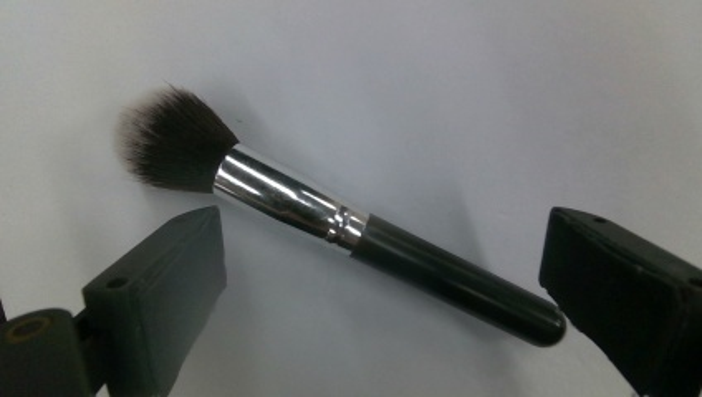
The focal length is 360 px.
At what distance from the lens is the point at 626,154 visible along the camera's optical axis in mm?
136

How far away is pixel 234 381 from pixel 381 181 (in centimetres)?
9.5

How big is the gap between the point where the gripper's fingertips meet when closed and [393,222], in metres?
0.025

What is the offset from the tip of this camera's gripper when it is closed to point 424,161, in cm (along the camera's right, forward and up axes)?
(1.9, 2.4, 2.0)

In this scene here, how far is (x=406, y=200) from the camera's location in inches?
5.37

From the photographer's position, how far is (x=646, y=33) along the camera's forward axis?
136 mm

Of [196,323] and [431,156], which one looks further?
[431,156]

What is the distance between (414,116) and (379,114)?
0.013m

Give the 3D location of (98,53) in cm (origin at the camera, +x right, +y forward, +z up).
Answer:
(-9.5, 13.5, 5.5)

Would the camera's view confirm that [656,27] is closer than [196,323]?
No

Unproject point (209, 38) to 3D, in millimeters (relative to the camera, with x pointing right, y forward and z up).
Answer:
(-53, 135, 60)

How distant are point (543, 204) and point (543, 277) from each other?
0.053 metres

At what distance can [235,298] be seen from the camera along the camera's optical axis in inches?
5.38

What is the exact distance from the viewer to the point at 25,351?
0.051m

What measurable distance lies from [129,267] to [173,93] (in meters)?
0.091

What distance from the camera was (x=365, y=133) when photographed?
13.6cm

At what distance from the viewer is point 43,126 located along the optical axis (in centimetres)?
13.5

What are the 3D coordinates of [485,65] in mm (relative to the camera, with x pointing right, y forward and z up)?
(51, 136, 50)

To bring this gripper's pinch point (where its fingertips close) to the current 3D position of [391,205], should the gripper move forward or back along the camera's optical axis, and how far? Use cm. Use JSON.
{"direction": "forward", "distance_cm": 2.4}

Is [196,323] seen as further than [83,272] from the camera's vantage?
No

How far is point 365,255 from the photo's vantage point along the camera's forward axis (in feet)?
0.403

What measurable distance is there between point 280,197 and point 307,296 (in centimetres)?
4.2

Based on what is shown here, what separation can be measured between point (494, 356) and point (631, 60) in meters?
0.125

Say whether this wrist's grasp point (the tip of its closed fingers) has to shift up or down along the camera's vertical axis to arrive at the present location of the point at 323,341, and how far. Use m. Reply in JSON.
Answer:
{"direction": "down", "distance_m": 0.048}

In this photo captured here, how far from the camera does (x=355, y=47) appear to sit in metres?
0.135
